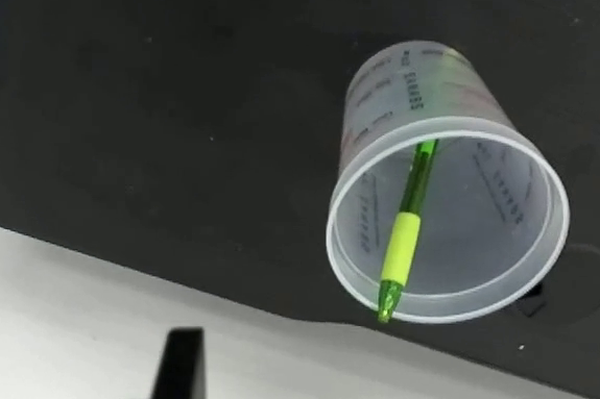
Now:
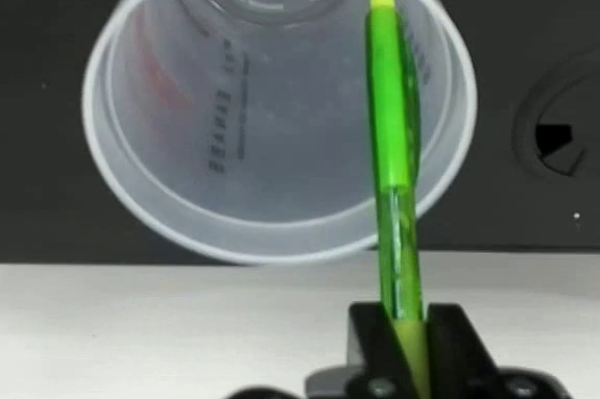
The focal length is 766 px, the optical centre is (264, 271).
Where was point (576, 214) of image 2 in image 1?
[522, 346]
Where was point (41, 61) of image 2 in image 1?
[219, 125]
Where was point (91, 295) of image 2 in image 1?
[96, 302]
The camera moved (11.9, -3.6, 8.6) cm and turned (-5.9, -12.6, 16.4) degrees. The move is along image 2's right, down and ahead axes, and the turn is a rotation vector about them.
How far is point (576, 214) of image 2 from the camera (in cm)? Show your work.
Same point in image 1: (522, 346)
Lens distortion: small
Corrected for the turn = (522, 346) rotated by (5.9, 12.6, -16.4) degrees = (727, 162)
Disparity in x = 727 - 576 = 151 px
Pixels from centre = 727 - 264 = 463 px
Depth = (focal length × move right - pixels from centre × move ahead) / disparity = (766 × 11.9 - 463 × 8.6) / 151 = (9115.4 - 3981.8) / 151 = 5133.6 / 151 = 34.0 cm
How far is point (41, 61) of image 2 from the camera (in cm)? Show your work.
Same point in image 1: (219, 125)
Lens distortion: small
Corrected for the turn = (219, 125) rotated by (5.9, 12.6, -16.4) degrees = (335, 36)
Disparity in x = 335 - 41 = 294 px
Pixels from centre = 335 - 264 = 71 px
Depth = (focal length × move right - pixels from centre × move ahead) / disparity = (766 × 11.9 - 71 × 8.6) / 294 = (9115.4 - 610.6) / 294 = 8504.8 / 294 = 28.9 cm
